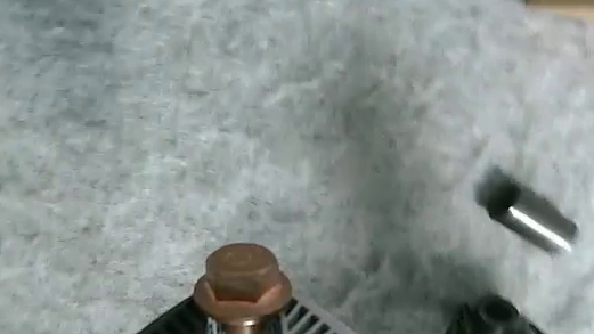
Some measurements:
Physically, the loose sleeve located at (527,219) is about 4.6 centimeters in length.
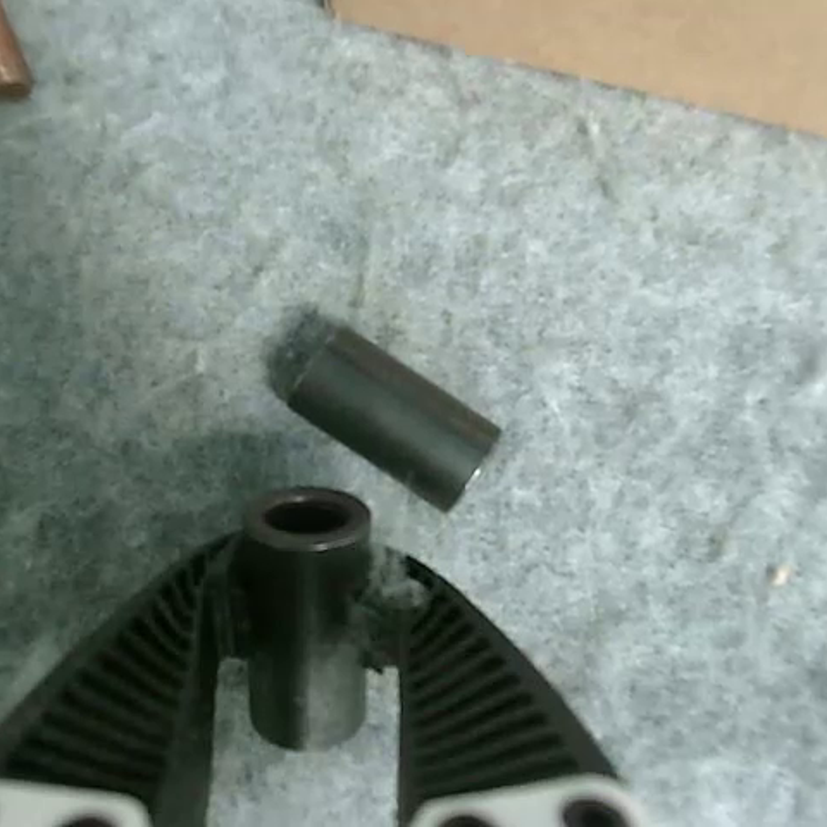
Physically, the spare sleeve located at (395,417) is about 3.3 centimeters in length.
